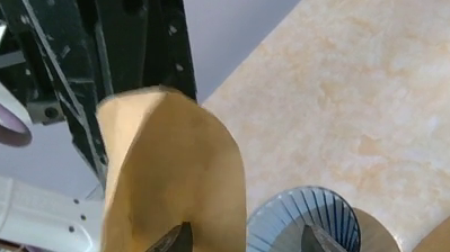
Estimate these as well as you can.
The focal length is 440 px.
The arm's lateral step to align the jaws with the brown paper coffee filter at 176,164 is 0.02 meters left.
